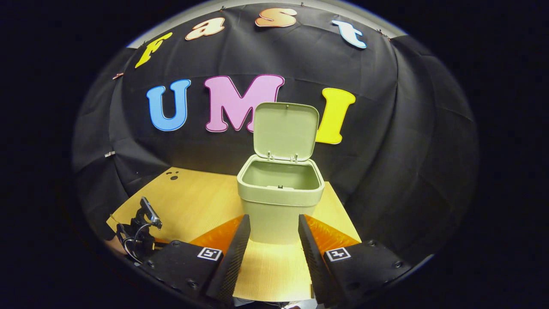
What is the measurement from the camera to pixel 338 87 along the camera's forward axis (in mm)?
468

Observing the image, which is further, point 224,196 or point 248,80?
point 224,196

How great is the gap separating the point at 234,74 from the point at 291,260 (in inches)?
31.45

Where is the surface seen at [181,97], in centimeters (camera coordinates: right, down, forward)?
(-44.7, -33.3, 47.6)

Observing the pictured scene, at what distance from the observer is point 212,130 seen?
0.601 meters

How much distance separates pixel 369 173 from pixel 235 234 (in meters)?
0.833

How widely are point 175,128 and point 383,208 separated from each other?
1.261 meters

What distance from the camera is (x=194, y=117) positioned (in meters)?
0.556

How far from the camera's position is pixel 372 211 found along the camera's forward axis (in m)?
0.630

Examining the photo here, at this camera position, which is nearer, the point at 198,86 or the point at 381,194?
the point at 198,86

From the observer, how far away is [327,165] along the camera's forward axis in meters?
0.699

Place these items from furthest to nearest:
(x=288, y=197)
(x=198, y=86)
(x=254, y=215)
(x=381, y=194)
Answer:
(x=381, y=194) → (x=198, y=86) → (x=254, y=215) → (x=288, y=197)

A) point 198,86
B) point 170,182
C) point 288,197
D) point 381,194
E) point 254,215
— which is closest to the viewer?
point 288,197

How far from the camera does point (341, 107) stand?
51.6 centimetres

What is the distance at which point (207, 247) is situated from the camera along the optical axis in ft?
0.250

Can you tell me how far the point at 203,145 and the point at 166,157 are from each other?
1.214ft

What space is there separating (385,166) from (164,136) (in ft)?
4.199

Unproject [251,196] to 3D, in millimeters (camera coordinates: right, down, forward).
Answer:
(-50, 90, 274)

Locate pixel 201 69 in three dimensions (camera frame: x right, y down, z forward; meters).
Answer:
(-0.331, -0.458, 0.423)

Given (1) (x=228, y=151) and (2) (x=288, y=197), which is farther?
(1) (x=228, y=151)

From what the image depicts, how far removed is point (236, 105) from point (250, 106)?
0.206 feet

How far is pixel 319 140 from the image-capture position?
62.1cm

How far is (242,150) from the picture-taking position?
67.0cm
